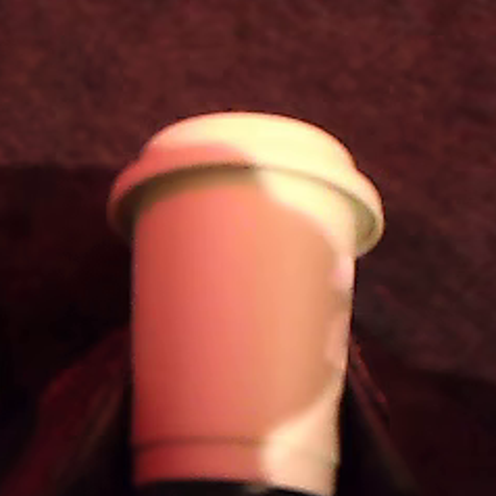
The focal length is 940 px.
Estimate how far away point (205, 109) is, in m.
0.159
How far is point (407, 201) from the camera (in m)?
0.142
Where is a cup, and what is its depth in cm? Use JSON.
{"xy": [246, 213], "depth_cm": 10.7}
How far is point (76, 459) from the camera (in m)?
0.092
